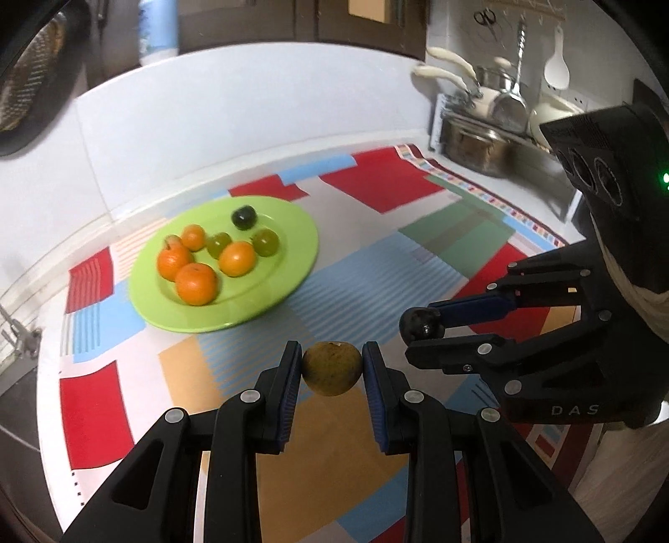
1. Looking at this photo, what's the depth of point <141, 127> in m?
~0.222 m
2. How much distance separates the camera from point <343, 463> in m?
~0.134 m
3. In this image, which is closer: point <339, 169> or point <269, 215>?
Point <269, 215>
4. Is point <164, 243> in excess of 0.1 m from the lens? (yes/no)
Yes
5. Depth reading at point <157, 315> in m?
~0.189 m
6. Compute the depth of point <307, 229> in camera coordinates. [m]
~0.274 m
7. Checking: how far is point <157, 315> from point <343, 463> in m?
~0.192 m
